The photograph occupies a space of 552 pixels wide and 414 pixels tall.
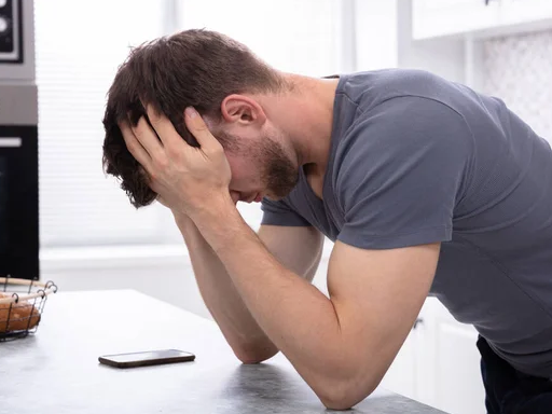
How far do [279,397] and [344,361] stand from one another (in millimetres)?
96

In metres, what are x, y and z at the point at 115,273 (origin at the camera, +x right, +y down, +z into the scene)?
(-0.64, 0.27, 3.74)

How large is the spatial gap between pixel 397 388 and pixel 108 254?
4.16 ft

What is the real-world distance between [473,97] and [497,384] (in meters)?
0.57

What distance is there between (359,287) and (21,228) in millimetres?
1942

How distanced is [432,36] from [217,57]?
223cm

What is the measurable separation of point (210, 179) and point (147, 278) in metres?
2.48

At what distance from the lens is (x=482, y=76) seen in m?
3.79

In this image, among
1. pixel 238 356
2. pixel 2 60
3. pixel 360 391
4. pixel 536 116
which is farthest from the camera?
pixel 536 116

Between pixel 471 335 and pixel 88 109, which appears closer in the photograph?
pixel 471 335

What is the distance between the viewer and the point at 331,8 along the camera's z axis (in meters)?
4.26

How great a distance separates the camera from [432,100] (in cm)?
127

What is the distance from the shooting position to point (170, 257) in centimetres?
379

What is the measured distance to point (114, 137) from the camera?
1.42m

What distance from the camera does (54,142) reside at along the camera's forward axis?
390 cm

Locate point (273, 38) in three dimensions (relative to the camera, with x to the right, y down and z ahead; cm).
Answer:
(-1, -75, 416)

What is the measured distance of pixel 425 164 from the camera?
122 cm

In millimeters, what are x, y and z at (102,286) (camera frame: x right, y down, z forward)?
(-689, 315, 3717)

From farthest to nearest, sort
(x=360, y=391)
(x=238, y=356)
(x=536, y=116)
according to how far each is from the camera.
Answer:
(x=536, y=116)
(x=238, y=356)
(x=360, y=391)

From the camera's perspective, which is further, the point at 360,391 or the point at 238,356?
the point at 238,356

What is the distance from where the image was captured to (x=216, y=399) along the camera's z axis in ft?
3.87

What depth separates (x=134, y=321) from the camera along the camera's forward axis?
1743 millimetres

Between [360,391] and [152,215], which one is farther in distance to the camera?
[152,215]
